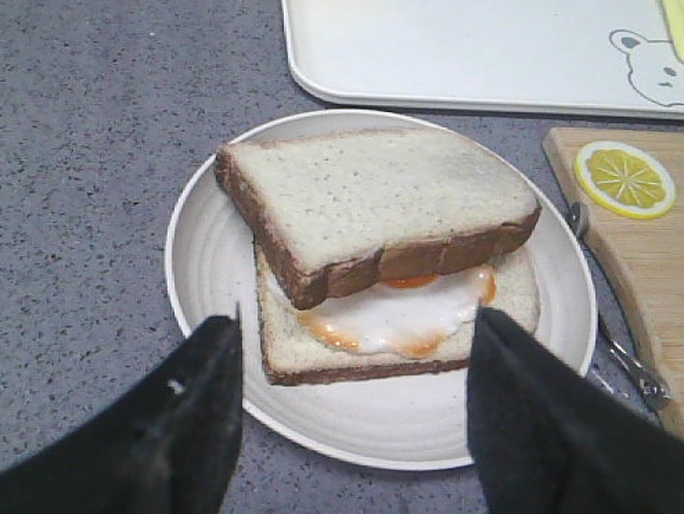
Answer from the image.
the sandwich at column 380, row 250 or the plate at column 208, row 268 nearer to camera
The sandwich.

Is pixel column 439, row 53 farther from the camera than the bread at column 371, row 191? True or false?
True

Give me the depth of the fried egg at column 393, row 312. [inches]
Depth: 11.9 in.

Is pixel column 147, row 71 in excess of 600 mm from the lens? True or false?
False

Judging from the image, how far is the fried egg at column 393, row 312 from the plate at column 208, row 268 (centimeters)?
About 8.9 cm apart.

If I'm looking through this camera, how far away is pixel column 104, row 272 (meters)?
0.317 m, roughly.

